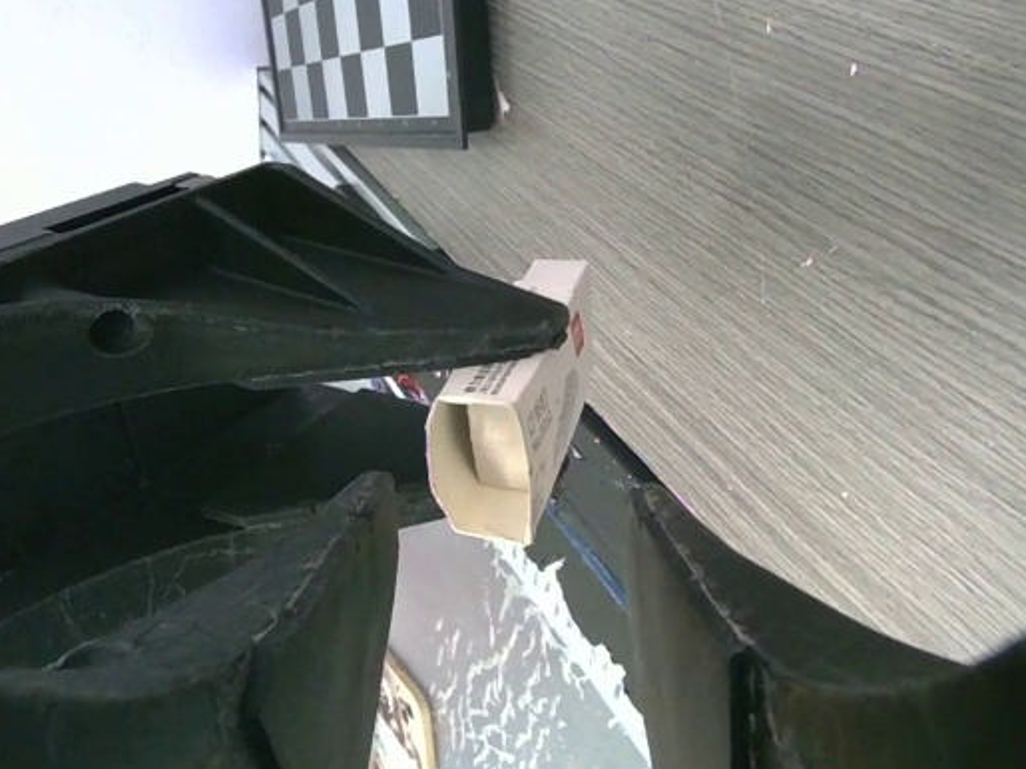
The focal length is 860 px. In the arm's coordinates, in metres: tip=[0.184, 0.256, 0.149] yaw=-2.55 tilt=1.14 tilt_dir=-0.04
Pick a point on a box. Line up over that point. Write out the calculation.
Box: pixel (509, 403)
Going straight down, the gripper lands at: (992, 375)
Offset right in the image ≈ -0.004 m
Offset up in the image ≈ 0.015 m, ignoring height (the point only appears below the landing spot because of the viewpoint)
Image right, in the arm's axes = (cos(yaw), sin(yaw)) = (cos(-2.55), sin(-2.55)) = (-0.830, -0.558)
Image up, in the arm's axes = (-sin(yaw), cos(yaw)) = (0.558, -0.830)
Move = offset right × image right + offset up × image up = -0.004 × (-0.830, -0.558) + 0.015 × (0.558, -0.830) = (0.012, -0.010) m
Goal = tip + move = (0.184, 0.256) + (0.012, -0.010) = (0.196, 0.246) m
Distance to move = √(0.012² + (-0.010)²) = 0.016 m
Lined up before the move (within 0.02 m)? 0.016 < 0.02, so yes
